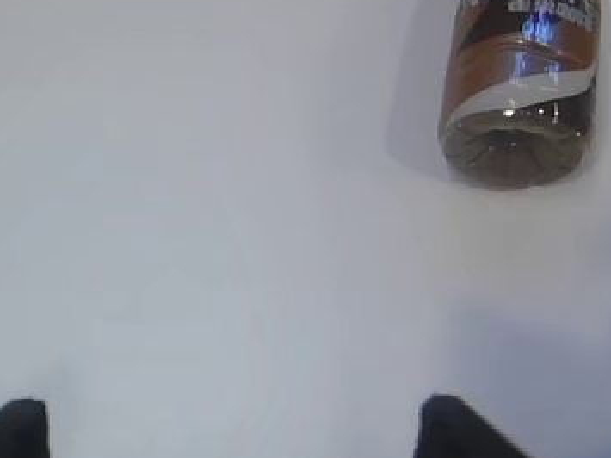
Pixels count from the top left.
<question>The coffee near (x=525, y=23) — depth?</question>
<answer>34.2 centimeters</answer>
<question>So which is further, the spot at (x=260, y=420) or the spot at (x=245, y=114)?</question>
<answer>the spot at (x=245, y=114)</answer>
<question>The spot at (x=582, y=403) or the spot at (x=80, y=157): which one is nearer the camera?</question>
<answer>the spot at (x=582, y=403)</answer>
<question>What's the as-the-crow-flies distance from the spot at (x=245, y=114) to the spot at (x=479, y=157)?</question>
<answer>11.1 centimeters</answer>
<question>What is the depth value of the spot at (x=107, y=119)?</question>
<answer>40.6 centimeters</answer>
